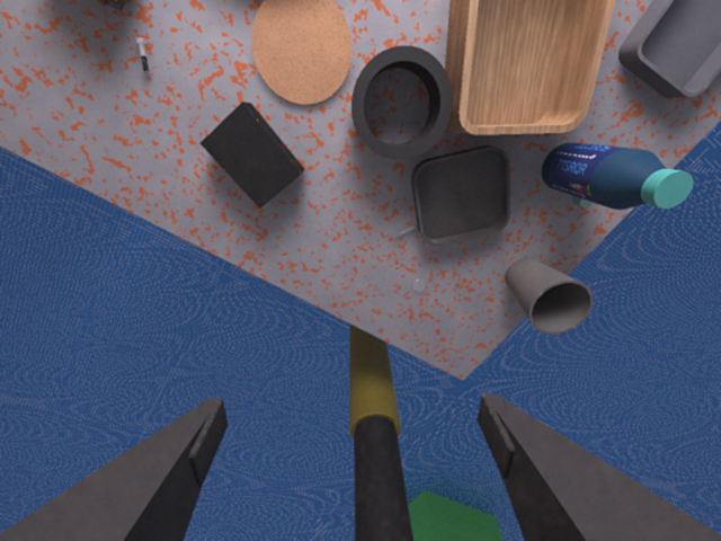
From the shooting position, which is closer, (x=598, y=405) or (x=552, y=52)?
(x=552, y=52)

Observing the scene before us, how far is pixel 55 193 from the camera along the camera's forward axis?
3.854 feet

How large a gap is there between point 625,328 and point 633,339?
0.093 m

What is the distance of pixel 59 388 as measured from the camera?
1567mm

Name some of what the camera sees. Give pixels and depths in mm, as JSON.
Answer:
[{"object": "box", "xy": [252, 153], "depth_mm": 342}, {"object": "coin", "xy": [418, 285], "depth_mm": 452}, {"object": "bin", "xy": [524, 63], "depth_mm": 340}, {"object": "coaster", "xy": [302, 49], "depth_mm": 328}, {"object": "bottle", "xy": [614, 176], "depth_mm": 288}, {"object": "tray", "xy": [462, 195], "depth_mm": 398}]

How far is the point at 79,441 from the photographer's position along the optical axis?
172.8 centimetres

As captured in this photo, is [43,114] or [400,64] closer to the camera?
[400,64]

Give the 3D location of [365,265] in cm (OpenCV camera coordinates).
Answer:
(0.7, -0.7, 43.8)

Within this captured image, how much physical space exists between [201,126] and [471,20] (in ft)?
0.958

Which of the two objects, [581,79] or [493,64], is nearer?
[581,79]

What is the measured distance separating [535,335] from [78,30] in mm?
1728

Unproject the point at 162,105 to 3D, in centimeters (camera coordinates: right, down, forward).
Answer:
(-21.6, -18.0, 34.9)

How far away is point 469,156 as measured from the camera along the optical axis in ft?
1.242

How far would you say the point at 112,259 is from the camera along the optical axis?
1.292 meters

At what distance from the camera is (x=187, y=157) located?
372 mm

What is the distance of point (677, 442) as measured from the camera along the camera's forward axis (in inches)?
74.29

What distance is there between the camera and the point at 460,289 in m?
0.459

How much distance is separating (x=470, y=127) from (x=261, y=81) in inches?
8.82
